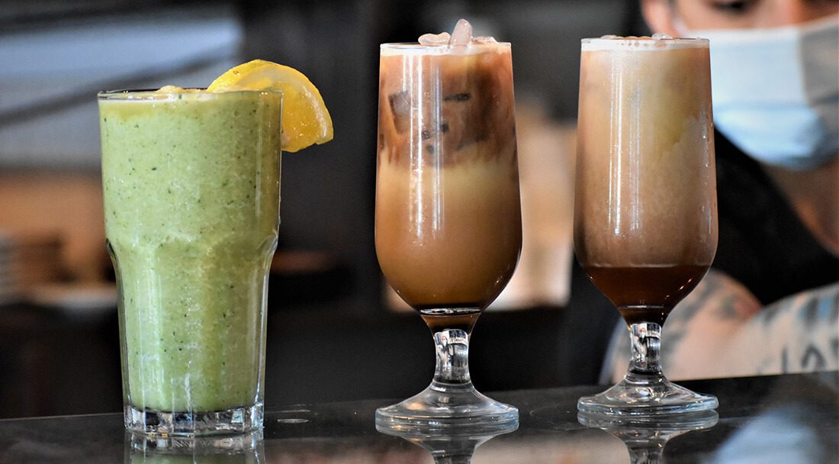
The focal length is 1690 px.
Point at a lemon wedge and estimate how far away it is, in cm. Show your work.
Pixel: (294, 100)
Edges: (236, 66), (332, 135)
Apparent span = √((332 - 236)² + (135 - 66)²) = 118 px
Physical span ≈ 5.5 cm
Distance from the camera = focal length · physical span / apparent span = 1690 · 5.5 / 118 = 78.8 cm
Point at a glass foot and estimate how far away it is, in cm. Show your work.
Pixel: (646, 398)
Edges: (577, 402), (715, 397)
Apparent span = √((715 - 577)² + (402 - 397)²) = 138 px
Physical span ≈ 6.6 cm
Distance from the camera = focal length · physical span / apparent span = 1690 · 6.6 / 138 = 80.8 cm
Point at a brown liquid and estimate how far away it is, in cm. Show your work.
Pixel: (644, 173)
Edges: (644, 42), (647, 321)
Apparent span = √((647 - 644)² + (321 - 42)²) = 279 px
Physical span ≈ 13.6 cm
Distance from the camera = focal length · physical span / apparent span = 1690 · 13.6 / 279 = 82.4 cm
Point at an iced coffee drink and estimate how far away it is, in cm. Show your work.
Pixel: (446, 208)
Edges: (446, 33), (446, 426)
Apparent span = 426 - 33 = 393 px
Physical span ≈ 18.6 cm
Distance from the camera = focal length · physical span / apparent span = 1690 · 18.6 / 393 = 80.0 cm
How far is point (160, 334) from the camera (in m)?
0.756
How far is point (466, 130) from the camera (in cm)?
79.7
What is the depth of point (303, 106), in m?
0.791
